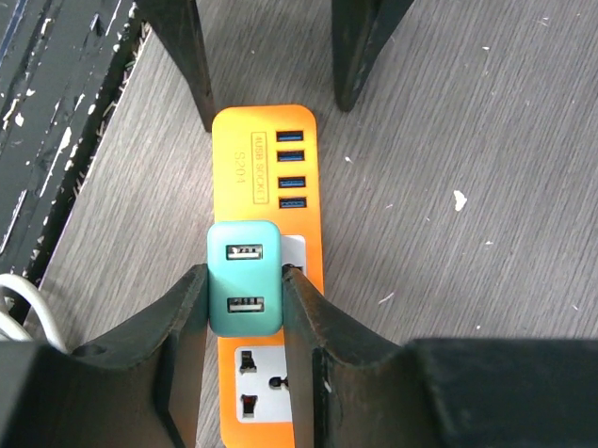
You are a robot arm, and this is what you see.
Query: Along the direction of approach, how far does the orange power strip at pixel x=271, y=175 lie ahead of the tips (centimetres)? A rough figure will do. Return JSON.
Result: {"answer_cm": 5}
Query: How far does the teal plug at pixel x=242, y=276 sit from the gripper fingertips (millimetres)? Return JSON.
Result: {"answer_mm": 16}
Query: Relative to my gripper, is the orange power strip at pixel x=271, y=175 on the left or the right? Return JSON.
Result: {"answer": "right"}
